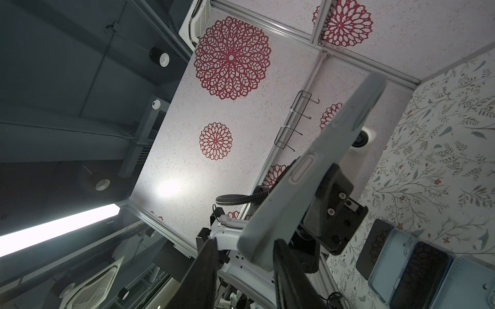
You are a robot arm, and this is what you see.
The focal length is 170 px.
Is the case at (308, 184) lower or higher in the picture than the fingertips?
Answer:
higher
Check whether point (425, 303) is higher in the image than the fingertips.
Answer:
no
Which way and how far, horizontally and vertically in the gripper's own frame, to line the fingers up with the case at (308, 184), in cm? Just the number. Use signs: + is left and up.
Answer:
[-3.7, 2.7]
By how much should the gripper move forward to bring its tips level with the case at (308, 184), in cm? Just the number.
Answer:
1.8
